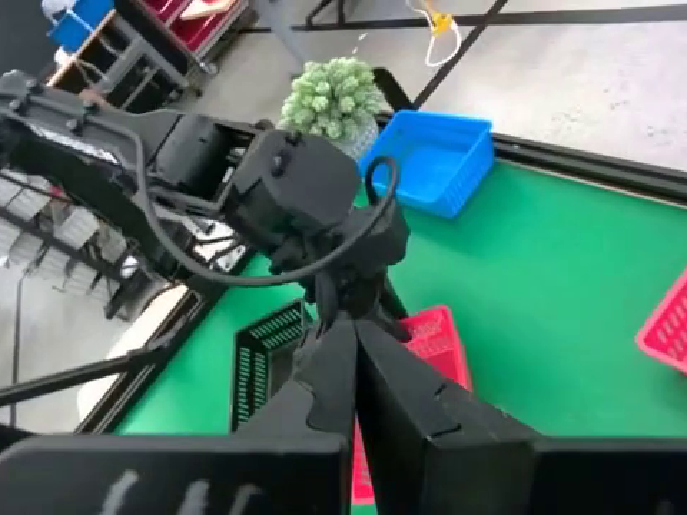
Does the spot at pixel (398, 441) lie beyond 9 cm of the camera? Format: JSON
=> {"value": false}
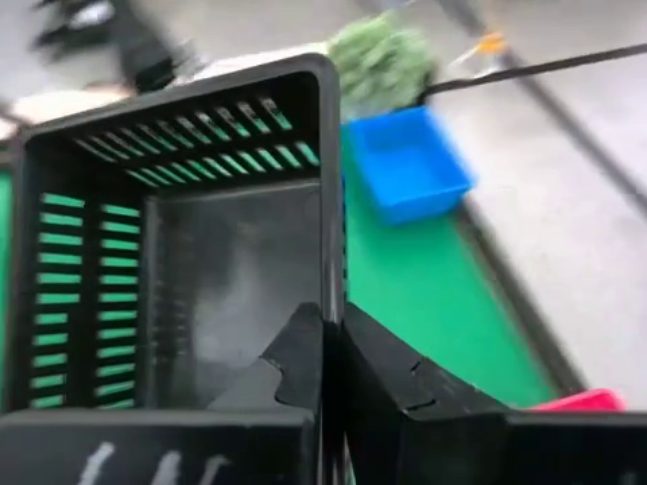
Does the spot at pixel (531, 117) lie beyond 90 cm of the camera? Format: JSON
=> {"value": true}
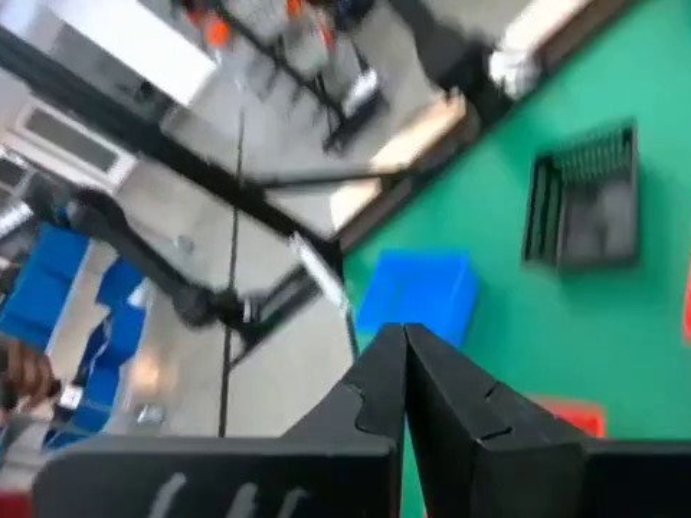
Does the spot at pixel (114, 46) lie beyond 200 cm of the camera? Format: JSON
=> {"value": true}
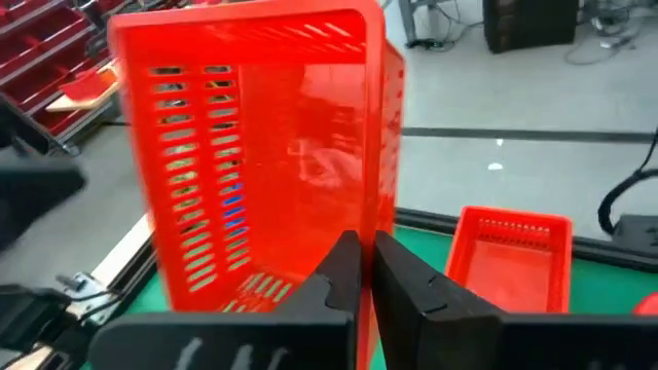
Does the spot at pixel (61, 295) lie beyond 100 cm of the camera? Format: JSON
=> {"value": false}
